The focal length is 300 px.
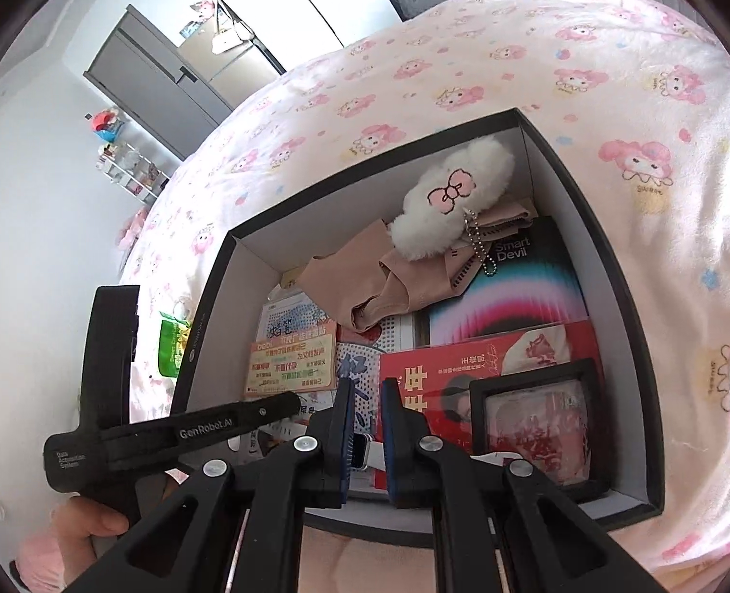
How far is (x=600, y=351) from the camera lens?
0.12m

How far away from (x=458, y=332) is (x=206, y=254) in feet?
1.55

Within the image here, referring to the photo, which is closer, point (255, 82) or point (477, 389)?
point (477, 389)

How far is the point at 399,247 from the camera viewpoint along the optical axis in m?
0.20

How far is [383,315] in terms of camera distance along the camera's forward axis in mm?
200

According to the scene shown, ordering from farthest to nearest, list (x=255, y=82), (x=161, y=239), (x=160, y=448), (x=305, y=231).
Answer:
(x=255, y=82), (x=161, y=239), (x=305, y=231), (x=160, y=448)

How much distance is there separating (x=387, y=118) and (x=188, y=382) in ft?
1.48

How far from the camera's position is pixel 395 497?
64 mm

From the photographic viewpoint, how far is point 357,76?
57.6 centimetres

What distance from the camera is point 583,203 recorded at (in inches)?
4.16

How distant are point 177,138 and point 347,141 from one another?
273.7 centimetres

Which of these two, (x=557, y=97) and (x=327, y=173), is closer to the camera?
(x=557, y=97)

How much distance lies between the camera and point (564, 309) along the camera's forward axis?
148 millimetres

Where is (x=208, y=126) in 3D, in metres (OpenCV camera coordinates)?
(-1.399, -1.550, 2.072)

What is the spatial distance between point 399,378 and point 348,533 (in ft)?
0.34

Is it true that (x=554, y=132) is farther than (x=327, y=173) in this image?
No

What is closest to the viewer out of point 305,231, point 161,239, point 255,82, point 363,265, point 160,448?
point 160,448

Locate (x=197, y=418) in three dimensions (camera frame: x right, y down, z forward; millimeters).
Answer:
(-77, 55, 112)

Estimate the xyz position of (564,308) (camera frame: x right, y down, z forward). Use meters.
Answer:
(0.119, 0.006, 0.148)

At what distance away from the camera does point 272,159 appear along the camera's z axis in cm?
52.2

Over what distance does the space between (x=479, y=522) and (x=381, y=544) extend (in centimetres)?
16.4

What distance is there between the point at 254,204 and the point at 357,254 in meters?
0.32

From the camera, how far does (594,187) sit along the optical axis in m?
0.19
